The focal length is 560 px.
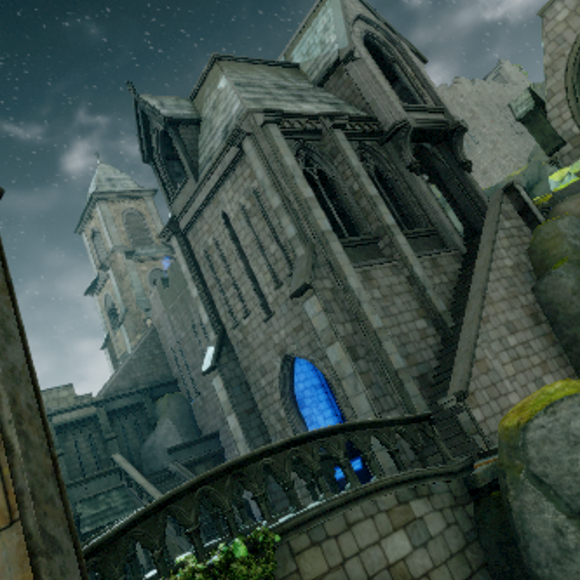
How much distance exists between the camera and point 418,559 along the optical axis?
10.8m

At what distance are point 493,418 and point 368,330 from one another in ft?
13.1

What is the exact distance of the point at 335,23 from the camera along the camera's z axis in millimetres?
25417

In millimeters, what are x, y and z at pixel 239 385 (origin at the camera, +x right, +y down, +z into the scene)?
(-2071, 3638, 21877)

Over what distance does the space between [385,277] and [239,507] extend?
9.18 meters

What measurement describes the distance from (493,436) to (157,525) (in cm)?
892

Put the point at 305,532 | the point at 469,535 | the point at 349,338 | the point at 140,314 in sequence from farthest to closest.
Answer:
the point at 140,314, the point at 349,338, the point at 469,535, the point at 305,532

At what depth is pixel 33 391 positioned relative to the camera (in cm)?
489

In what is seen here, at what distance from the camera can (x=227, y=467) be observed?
967 cm

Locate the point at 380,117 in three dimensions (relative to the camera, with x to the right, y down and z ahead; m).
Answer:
(3.66, -7.26, 23.33)

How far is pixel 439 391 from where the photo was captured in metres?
17.0

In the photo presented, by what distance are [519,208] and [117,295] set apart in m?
28.6

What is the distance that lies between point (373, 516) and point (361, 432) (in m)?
1.61

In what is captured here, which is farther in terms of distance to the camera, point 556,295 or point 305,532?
point 556,295

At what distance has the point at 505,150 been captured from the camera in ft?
175

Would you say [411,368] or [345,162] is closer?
[411,368]

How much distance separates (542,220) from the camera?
20.6 meters

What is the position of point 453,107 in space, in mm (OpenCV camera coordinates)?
(16035, -18474, 56730)

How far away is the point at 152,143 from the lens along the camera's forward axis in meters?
25.0

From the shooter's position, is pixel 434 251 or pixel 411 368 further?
pixel 434 251

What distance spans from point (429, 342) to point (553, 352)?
341 cm

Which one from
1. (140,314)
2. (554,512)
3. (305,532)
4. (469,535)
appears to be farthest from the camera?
(140,314)

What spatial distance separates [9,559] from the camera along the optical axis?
4.11m
